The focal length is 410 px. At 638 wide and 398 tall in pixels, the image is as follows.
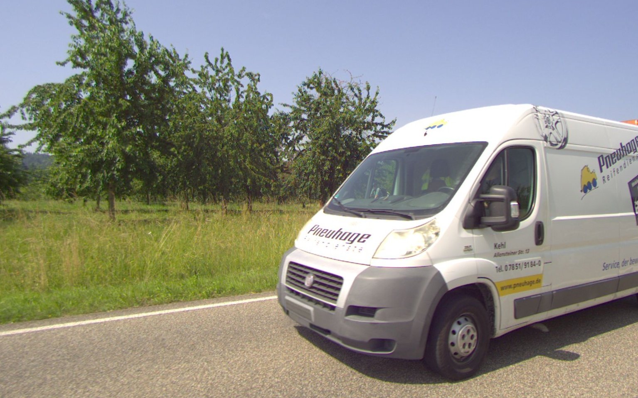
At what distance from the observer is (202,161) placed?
51.6ft

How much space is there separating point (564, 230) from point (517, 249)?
0.73 metres

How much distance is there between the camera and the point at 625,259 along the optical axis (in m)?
5.06

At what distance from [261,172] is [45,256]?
1285cm

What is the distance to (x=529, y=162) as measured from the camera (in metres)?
5.49

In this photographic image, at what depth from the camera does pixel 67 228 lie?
8.64 metres

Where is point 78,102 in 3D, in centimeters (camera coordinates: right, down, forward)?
(-936, -360, 1562)

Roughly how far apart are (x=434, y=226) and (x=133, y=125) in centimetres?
1380

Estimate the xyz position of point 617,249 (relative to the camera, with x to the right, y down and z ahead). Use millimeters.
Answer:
(3486, 566, 4900)

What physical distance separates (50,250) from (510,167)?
8.23 m

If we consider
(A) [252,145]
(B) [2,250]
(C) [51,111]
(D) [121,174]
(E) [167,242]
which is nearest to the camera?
(B) [2,250]

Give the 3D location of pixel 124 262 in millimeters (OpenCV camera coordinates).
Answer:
(-3559, 1123, 7436)

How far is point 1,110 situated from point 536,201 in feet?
58.5

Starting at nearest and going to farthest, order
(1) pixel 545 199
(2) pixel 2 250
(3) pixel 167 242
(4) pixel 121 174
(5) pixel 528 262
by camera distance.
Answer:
(5) pixel 528 262, (1) pixel 545 199, (2) pixel 2 250, (3) pixel 167 242, (4) pixel 121 174

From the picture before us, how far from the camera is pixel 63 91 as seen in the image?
586 inches

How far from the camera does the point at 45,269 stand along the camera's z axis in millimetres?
6907

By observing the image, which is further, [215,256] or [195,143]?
[195,143]

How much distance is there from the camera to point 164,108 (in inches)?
682

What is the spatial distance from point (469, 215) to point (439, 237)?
1.45ft

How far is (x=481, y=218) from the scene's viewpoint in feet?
14.0

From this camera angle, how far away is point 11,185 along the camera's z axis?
24.9m

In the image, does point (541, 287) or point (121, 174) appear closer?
point (541, 287)
